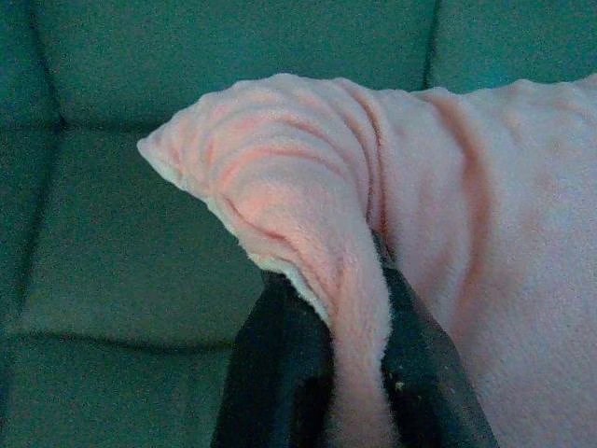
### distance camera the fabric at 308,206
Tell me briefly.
7.1 centimetres or so.

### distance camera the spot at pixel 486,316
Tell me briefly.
8.3 centimetres or so.

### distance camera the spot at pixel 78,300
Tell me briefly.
36.2 centimetres or so.

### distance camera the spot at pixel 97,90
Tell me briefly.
46.6 centimetres or so.

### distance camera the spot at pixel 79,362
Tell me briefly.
33.4 centimetres or so.

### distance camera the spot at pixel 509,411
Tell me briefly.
6.9 centimetres or so.

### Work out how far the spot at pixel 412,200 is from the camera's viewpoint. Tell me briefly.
Its depth is about 10.6 centimetres.

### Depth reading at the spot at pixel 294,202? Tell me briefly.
7.2 centimetres from the camera.

